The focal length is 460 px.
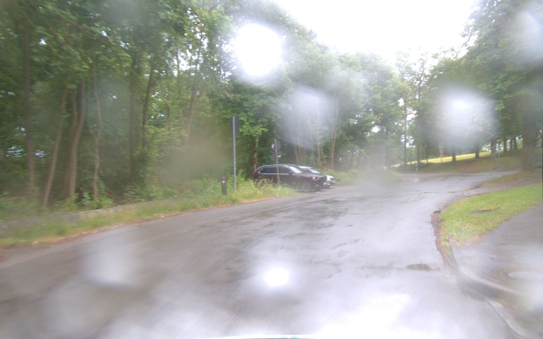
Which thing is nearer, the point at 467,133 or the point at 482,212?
the point at 482,212

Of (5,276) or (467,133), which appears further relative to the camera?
(467,133)

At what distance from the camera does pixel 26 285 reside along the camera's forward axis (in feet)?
19.2

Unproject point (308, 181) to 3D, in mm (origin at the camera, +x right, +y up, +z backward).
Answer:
(2042, -890, -28352)

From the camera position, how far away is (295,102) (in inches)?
1835

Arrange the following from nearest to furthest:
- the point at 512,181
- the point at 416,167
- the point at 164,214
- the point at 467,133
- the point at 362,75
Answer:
the point at 164,214 → the point at 512,181 → the point at 362,75 → the point at 467,133 → the point at 416,167

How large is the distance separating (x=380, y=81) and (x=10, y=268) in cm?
5174

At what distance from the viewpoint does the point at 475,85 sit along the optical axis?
27281 mm

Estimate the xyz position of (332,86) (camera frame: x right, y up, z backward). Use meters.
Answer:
(5.80, 7.93, -47.13)

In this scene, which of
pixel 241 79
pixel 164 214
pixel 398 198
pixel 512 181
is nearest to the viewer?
pixel 164 214

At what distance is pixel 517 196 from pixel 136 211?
12078 millimetres

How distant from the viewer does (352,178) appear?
37.3 metres

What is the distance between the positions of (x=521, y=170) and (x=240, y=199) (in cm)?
1759

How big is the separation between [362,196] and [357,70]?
2666 cm

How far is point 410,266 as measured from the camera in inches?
283

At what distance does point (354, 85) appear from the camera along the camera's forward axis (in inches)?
1812

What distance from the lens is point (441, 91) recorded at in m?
61.8

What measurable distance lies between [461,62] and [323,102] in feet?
75.3

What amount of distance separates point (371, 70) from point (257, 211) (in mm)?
42668

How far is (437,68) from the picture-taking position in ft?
209

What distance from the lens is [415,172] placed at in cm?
6775

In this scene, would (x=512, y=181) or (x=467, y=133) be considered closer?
(x=512, y=181)

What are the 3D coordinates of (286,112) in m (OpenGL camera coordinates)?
(1.18, 5.78, -50.92)
